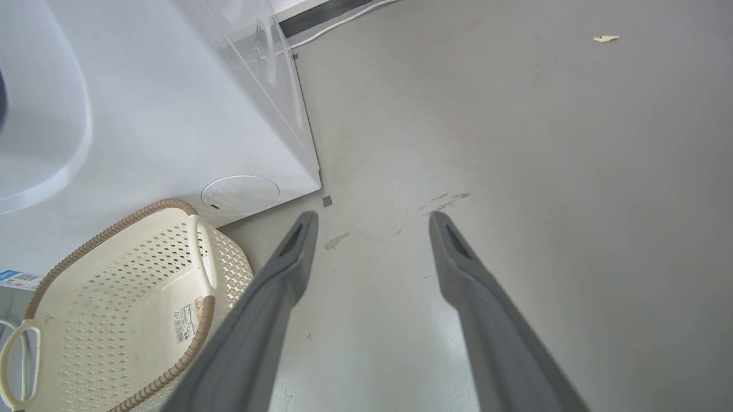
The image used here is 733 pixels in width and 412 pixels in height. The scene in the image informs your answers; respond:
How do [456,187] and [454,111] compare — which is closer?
[456,187]

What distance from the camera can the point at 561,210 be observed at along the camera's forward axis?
407 mm

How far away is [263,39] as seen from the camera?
18.41 inches

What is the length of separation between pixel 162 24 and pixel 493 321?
0.980 feet

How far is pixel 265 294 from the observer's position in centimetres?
7.3

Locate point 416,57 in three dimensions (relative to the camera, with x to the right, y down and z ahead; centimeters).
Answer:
(11.8, -32.3, 61.2)

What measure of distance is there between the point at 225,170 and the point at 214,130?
7.4 cm

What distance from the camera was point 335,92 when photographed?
0.631 meters

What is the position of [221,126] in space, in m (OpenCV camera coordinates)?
(-0.159, -0.088, 0.317)

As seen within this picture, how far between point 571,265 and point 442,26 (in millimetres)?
568

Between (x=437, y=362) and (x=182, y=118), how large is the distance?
422 mm

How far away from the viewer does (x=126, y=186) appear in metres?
0.353

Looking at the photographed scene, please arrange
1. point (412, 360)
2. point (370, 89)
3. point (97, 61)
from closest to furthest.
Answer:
point (97, 61) → point (412, 360) → point (370, 89)

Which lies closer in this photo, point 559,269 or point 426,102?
point 559,269

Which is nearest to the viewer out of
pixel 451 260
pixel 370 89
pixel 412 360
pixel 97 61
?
pixel 451 260

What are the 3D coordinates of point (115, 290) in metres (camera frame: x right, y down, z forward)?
(-0.416, 0.147, 0.461)

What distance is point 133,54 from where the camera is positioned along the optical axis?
0.751ft

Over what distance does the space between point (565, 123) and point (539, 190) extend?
0.139 metres

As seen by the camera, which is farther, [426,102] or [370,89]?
[370,89]

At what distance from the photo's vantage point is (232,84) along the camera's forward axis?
278mm

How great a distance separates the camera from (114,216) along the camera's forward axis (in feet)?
1.303

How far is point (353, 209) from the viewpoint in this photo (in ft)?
1.620

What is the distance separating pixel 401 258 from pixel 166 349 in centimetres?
41.5
